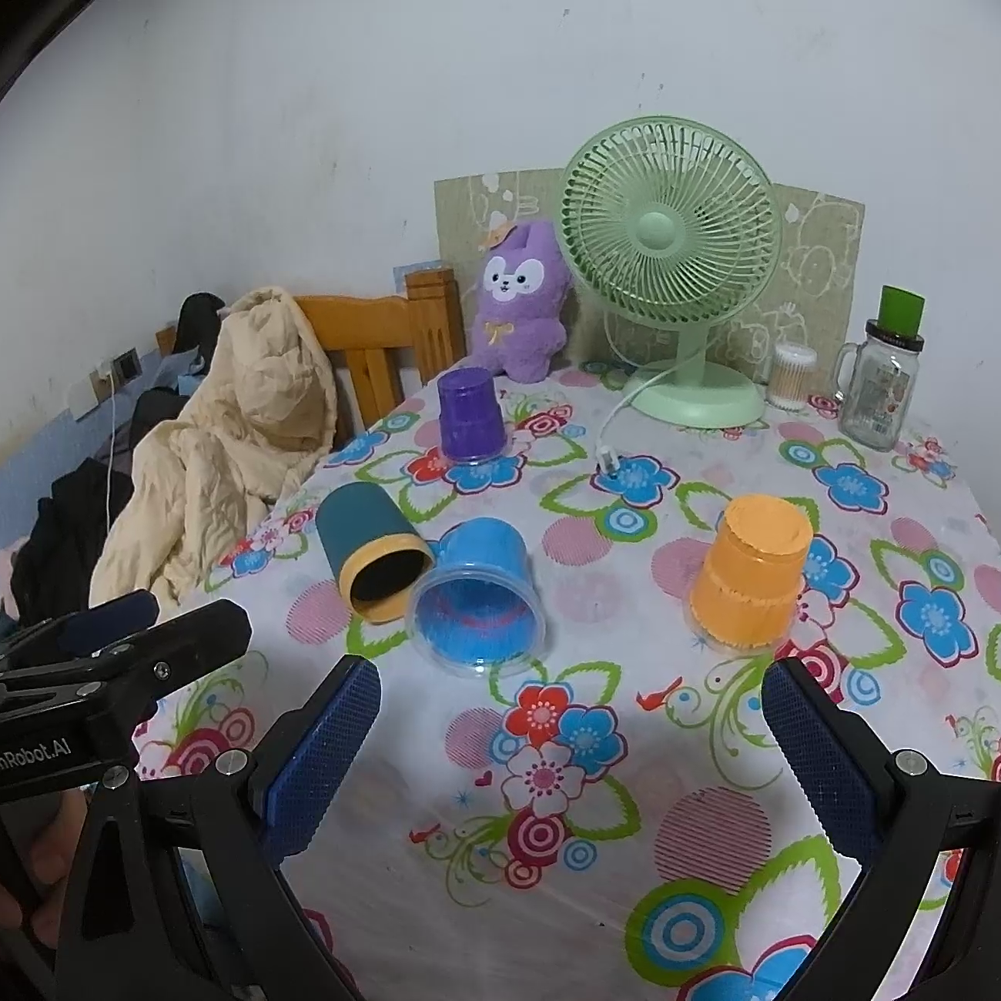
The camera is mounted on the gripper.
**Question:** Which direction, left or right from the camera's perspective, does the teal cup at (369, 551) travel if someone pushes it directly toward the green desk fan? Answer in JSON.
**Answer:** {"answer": "right"}

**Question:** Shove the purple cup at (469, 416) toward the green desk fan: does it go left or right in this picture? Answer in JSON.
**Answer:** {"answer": "right"}

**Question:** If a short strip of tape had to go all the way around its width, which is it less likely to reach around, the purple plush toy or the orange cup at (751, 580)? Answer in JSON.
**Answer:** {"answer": "the purple plush toy"}

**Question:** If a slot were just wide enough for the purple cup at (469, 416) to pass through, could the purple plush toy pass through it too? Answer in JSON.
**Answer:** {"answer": "no"}

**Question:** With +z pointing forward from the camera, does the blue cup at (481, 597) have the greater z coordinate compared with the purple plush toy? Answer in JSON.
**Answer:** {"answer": "no"}

